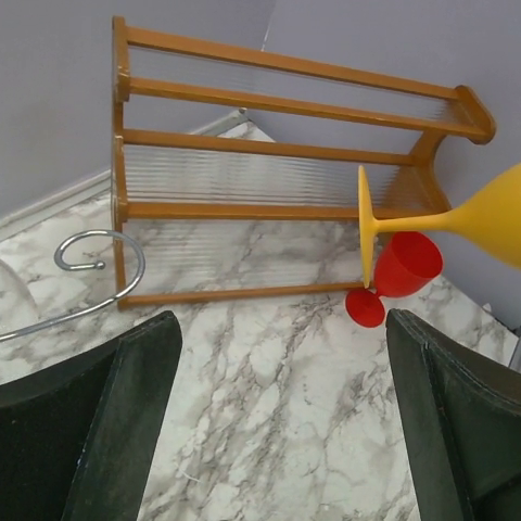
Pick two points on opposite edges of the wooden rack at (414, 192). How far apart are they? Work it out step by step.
Real size ≈ 50.2 cm
Edges: (113, 123), (494, 126)
Size in pixels = √((494 − 113)² + (126 − 123)²) = 381 px
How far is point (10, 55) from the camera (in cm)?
46.6
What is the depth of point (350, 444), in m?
0.581
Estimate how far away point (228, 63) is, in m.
0.502
